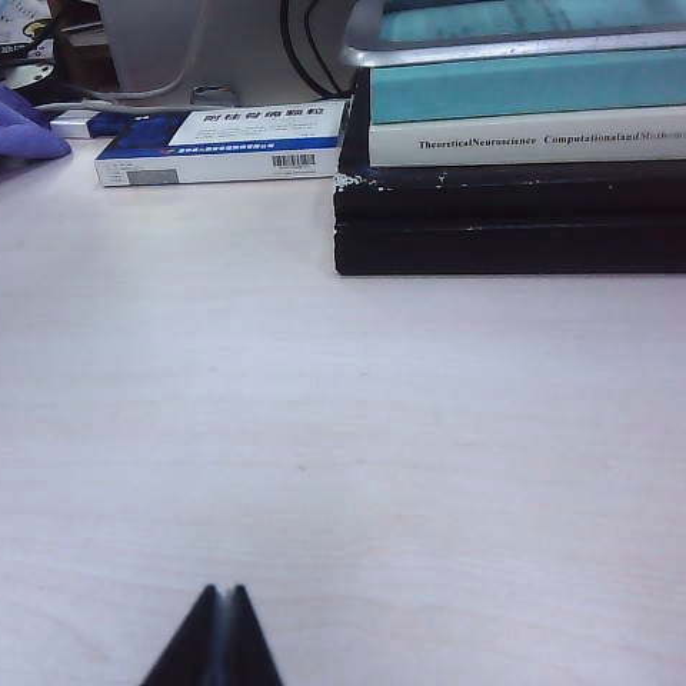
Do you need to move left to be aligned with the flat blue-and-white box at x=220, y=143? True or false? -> true
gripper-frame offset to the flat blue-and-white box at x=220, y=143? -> left 0.048 m, down 0.048 m, forward 0.432 m
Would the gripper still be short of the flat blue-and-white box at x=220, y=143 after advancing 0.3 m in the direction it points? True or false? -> true
